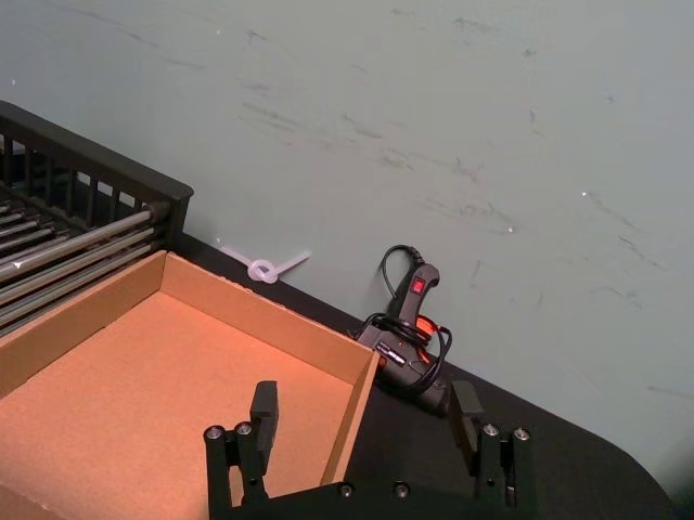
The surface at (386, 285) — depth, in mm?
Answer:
Looks like 417 millimeters.
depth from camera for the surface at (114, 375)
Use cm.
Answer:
28.1 centimeters or so.
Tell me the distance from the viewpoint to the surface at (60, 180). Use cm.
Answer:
The depth is 38.9 centimeters.
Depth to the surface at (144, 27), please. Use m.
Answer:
It's 0.400 meters away.
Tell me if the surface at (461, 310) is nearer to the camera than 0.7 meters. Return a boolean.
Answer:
true
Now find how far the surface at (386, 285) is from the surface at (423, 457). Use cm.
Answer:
Best guess: 16.1 centimeters.
